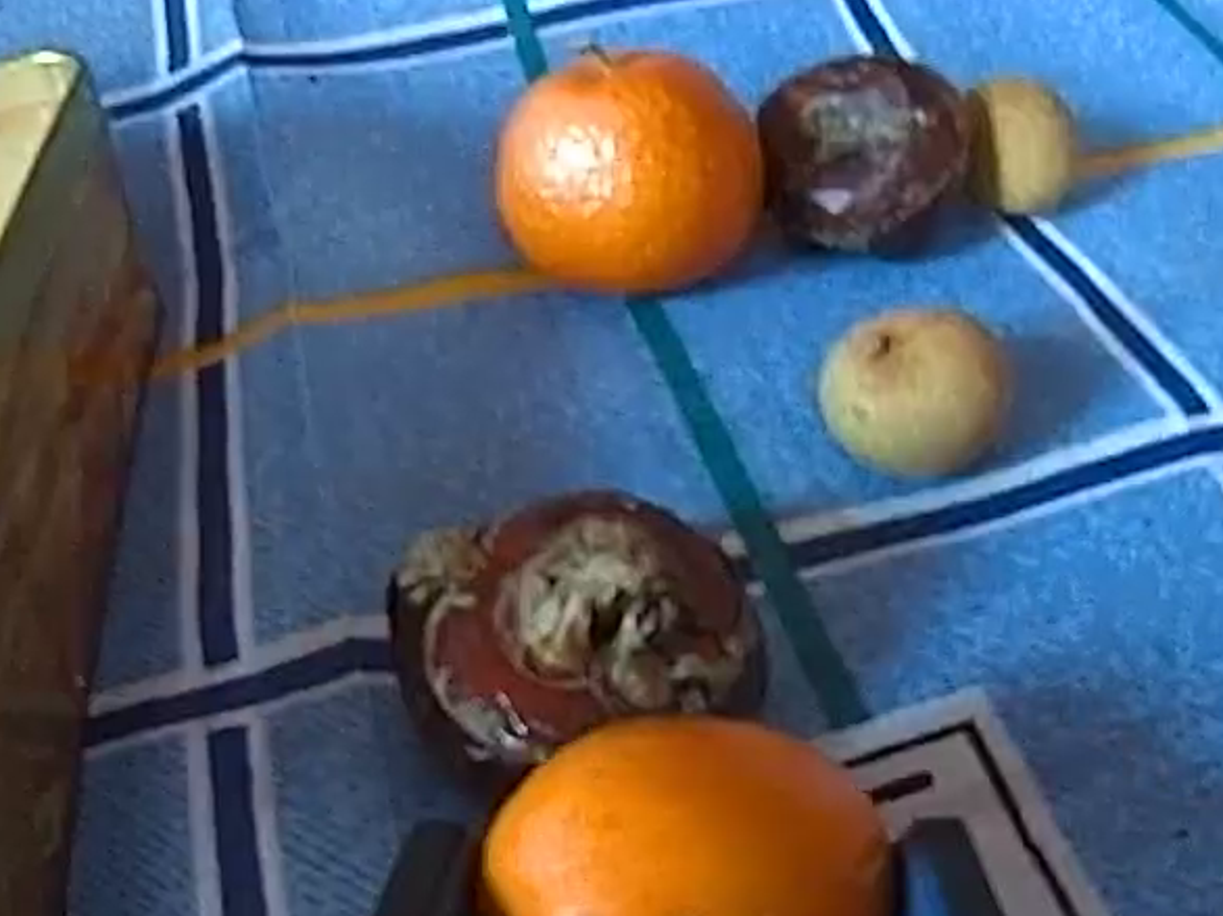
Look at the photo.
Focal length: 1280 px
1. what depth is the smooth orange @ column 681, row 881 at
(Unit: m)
The distance between the lens and the smooth orange @ column 681, row 881 is 0.101 metres.
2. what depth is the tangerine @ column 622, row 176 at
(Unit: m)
The distance between the lens and the tangerine @ column 622, row 176 is 0.201 metres.
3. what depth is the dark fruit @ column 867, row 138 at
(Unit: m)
The distance between the lens and the dark fruit @ column 867, row 138 is 0.219 metres.
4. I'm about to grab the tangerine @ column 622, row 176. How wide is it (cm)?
To grasp the tangerine @ column 622, row 176, the gripper must open about 4.5 centimetres.
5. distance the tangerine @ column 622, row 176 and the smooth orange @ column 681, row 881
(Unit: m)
The direct distance between the tangerine @ column 622, row 176 and the smooth orange @ column 681, row 881 works out to 0.133 metres.
